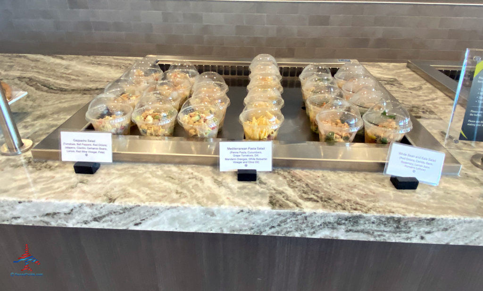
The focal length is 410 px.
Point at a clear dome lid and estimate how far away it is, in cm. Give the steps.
Location: (389, 117)
Endpoints: (366, 112), (412, 122)
Size in pixels = sqrt((412 - 366)^2 + (122 - 112)^2) = 47 px
Physical size: about 10.1 cm
Depth = focal length * physical size / size in pixels = 410 * 10.1 / 47 = 88.1 cm
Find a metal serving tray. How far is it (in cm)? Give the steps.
Location: (284, 148)
Endpoints: (43, 139), (461, 165)
Size in pixels = sqrt((461 - 43)^2 + (165 - 139)^2) = 419 px
Physical size: about 84.6 cm
Depth = focal length * physical size / size in pixels = 410 * 84.6 / 419 = 82.8 cm
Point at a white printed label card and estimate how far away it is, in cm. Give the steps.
Location: (415, 163)
Endpoints: (387, 157), (442, 169)
Size in pixels = sqrt((442 - 387)^2 + (169 - 157)^2) = 56 px
Physical size: about 10.3 cm
Depth = focal length * physical size / size in pixels = 410 * 10.3 / 56 = 75.4 cm
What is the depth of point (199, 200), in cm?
73.1
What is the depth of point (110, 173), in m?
0.790
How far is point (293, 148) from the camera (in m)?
0.824
